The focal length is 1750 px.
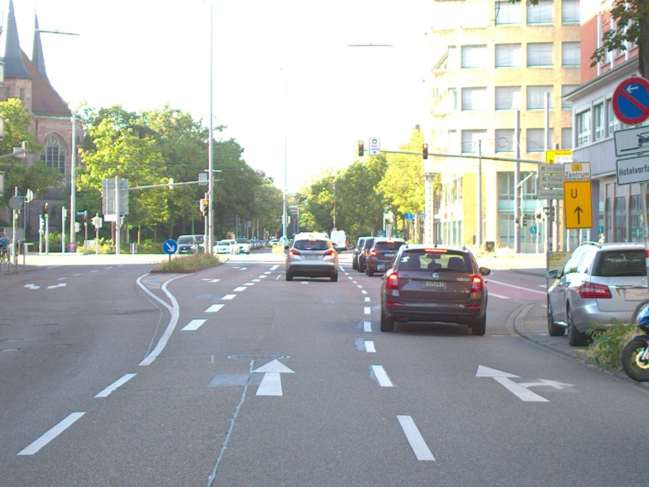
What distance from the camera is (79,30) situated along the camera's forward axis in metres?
61.2

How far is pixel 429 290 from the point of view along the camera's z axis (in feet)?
90.4

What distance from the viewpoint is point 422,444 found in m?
12.6

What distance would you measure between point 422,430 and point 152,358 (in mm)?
8559

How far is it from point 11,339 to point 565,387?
1185cm

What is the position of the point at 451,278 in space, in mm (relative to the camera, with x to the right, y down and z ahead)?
(1988, 548, 27434)

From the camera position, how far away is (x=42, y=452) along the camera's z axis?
1220cm

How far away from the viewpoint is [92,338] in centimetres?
2648

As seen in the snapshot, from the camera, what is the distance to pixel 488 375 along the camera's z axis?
19.1m

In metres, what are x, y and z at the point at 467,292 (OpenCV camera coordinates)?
(2.25, 0.76, 27.57)

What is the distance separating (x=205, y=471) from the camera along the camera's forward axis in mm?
10996

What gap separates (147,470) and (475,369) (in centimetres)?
925

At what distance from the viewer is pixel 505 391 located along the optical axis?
1706 centimetres

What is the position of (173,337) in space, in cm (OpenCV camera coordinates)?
(-224, 138, 2590)

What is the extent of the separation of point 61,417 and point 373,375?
486cm

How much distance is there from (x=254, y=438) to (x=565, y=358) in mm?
9953

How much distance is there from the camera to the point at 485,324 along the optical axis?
27.8 meters
